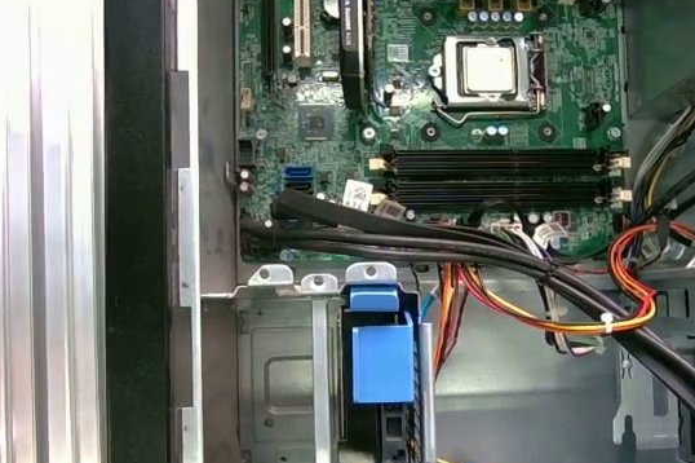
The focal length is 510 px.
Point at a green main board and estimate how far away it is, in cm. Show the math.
Position in the image: (581, 43)
Endpoints: (239, 92), (621, 83)
Span in the image = sqrt((621 - 239)^2 + (92 - 83)^2) = 382 px
Actual span ≈ 24.5 cm
Depth = focal length * actual span / span in the image = 510 * 24.5 / 382 = 32.7 cm
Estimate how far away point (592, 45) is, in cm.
33.0
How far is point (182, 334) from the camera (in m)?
0.161
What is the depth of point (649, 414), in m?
0.279
